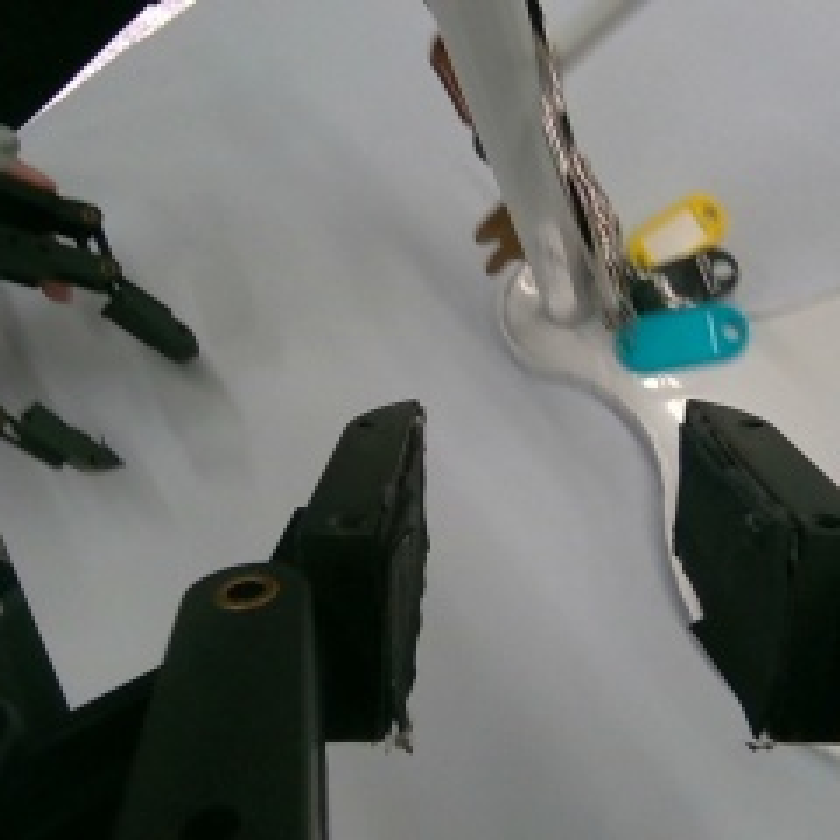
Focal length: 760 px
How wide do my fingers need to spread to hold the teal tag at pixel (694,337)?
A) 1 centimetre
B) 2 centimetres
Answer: B
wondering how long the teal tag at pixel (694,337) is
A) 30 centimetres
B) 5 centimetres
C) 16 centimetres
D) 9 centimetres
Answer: B
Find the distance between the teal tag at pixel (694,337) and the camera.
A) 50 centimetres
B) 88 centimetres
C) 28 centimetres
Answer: C
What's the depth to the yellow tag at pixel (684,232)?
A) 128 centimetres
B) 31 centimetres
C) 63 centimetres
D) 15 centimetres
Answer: B
